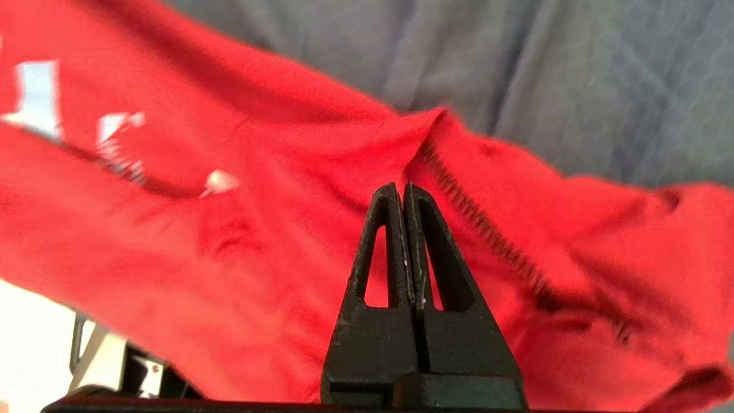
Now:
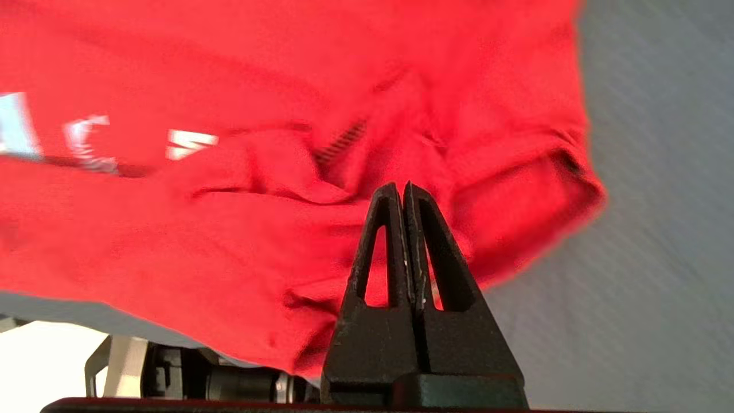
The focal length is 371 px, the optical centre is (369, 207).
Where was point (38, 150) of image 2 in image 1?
[59, 132]
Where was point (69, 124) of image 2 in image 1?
[102, 118]
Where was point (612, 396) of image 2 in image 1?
out of view
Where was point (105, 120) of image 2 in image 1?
[142, 118]
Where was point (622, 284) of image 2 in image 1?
out of view
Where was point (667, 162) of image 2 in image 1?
out of view
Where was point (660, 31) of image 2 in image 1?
out of view
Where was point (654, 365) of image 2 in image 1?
out of view
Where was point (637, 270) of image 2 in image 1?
out of view
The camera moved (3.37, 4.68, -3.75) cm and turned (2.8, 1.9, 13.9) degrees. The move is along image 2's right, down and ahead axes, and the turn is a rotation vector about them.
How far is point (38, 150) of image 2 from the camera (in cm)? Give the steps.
Same point in image 1: (59, 132)
Lens distortion: small
Corrected for the turn = (59, 132) rotated by (-2.8, -1.9, -13.9) degrees = (32, 228)
Disparity in y = 228 - 150 = 78 px
Pixels from centre = 228 - 207 = 21 px
Depth = (focal length * move down - pixels from centre * move ahead) / disparity = (371 * 4.68 - 21 * (-3.75)) / 78 = (1736.28 - (-78.75)) / 78 = 1815.03 / 78 = 23.3 cm
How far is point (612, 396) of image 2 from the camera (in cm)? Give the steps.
Same point in image 1: out of view, so can't triangulate
Depth by eye ≈ 21.6 cm
